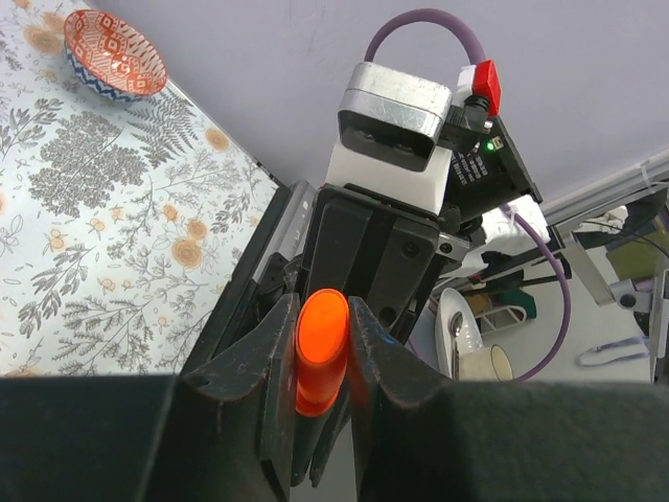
- What's the depth to the bright orange pen cap located at (321, 337)?
- 12 centimetres.
- Tell me how far into the scene pixel (373, 303) sits, measured from the camera.
- 19 centimetres.
- From the camera, how far is pixel (107, 336)?
- 40 centimetres.
